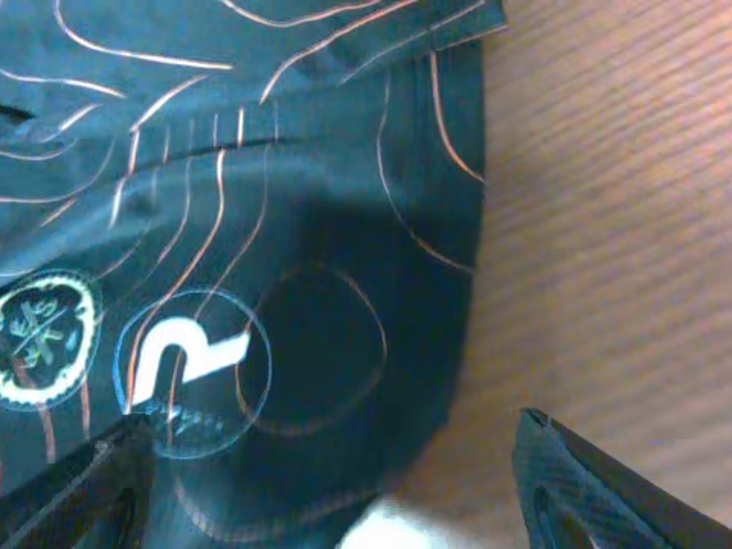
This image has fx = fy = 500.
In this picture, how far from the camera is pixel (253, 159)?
About 142mm.
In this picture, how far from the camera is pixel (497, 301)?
About 129mm.
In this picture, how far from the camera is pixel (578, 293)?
About 126mm.
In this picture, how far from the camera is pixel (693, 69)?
About 131mm.
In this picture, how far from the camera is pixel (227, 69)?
About 148mm.
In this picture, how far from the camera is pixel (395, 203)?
About 136mm.
